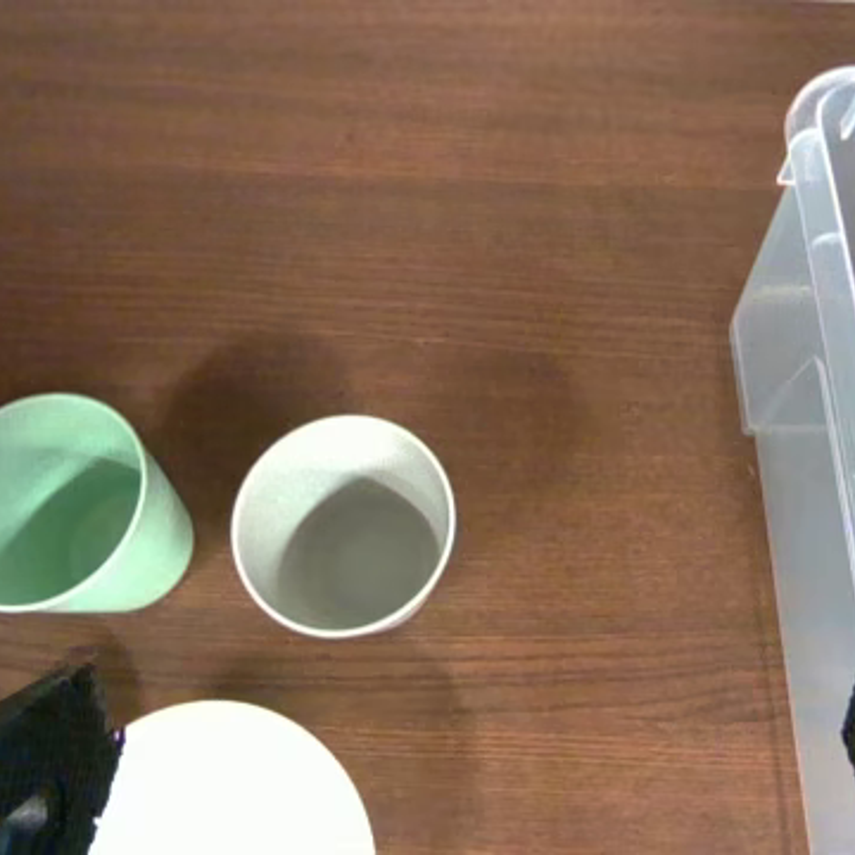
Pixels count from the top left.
Question: Fingertips to the white cup at <340, 526>, what's the distance? No need to be exact. Reply in plain English.
Answer: Distance from the fingertips to the white cup at <340, 526>: 262 mm.

Question: Is the green cup at <55, 523> beyond where the jaws end up after a 160 mm advance along their pointing direction?
Answer: Yes.

Question: Which side would I find the green cup at <55, 523> on relative to my fingers, left or right? Use a full sentence.
Answer: In the photo, the green cup at <55, 523> is found to the left of the gripper.

